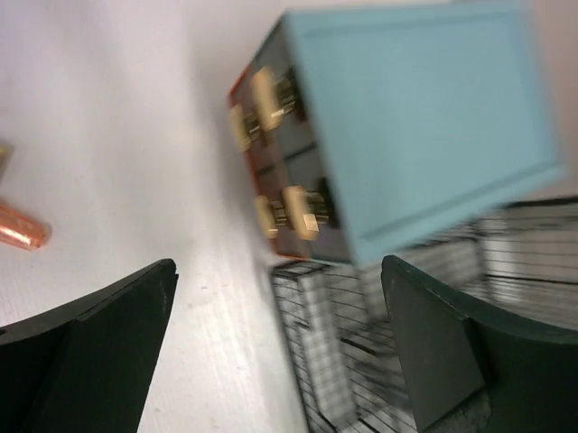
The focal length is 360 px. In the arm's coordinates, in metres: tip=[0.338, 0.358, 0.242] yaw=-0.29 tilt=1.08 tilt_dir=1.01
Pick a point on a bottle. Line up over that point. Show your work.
Bottle: at (21, 232)
Spot straight below the gripper: (190, 268)
Error right in the image ~ -0.128 m
Error up in the image ~ 0.028 m
Image right, in the arm's axes = (cos(yaw), sin(yaw)) = (cos(-0.29), sin(-0.29)) = (0.958, -0.286)
Image up, in the arm's axes = (-sin(yaw), cos(yaw)) = (0.286, 0.958)
Move = error right * image right + error up * image up = -0.128 * (0.958, -0.286) + 0.028 * (0.286, 0.958) = (-0.115, 0.063) m
New position = tip + move = (0.338, 0.358) + (-0.115, 0.063) = (0.223, 0.421) m
Length of the move = sqrt((-0.115)**2 + 0.063**2) = 0.131 m
Already lined up (within 0.02 m)? 0.131 >= 0.02, so no
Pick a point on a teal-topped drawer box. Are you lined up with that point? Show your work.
Teal-topped drawer box: at (400, 122)
Spot straight below the gripper: (190, 268)
Error right in the image ~ 0.112 m
Error up in the image ~ 0.098 m
Image right, in the arm's axes = (cos(yaw), sin(yaw)) = (cos(-0.29), sin(-0.29)) = (0.958, -0.286)
Image up, in the arm's axes = (-sin(yaw), cos(yaw)) = (0.286, 0.958)
Move = error right * image right + error up * image up = 0.112 * (0.958, -0.286) + 0.098 * (0.286, 0.958) = (0.135, 0.062) m
New position = tip + move = (0.338, 0.358) + (0.135, 0.062) = (0.473, 0.420) m
Length of the move = sqrt(0.135**2 + 0.062**2) = 0.149 m
Lined up (within 0.02 m)? 0.149 >= 0.02, so no
